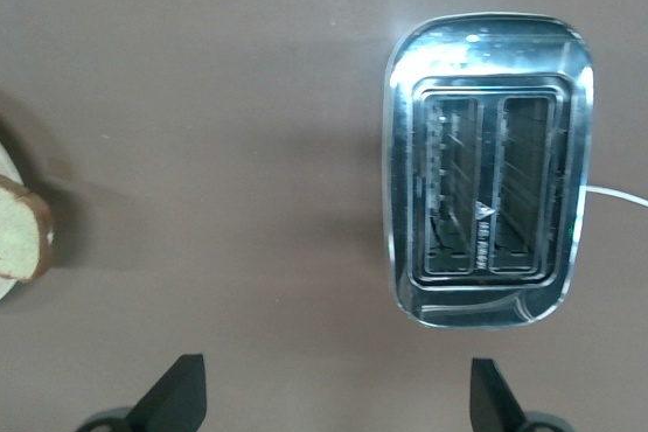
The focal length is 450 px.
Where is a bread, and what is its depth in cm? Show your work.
Pixel: (22, 213)
Endpoints: (23, 187), (23, 280)
Size in pixels = 280 - 187 = 93 px
Physical size: about 10.5 cm
Depth = focal length * physical size / size in pixels = 450 * 10.5 / 93 = 50.8 cm
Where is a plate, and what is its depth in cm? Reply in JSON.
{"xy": [4, 164], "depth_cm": 49.5}
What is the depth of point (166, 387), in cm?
12.6
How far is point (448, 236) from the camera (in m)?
0.376
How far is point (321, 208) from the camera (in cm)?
54.4
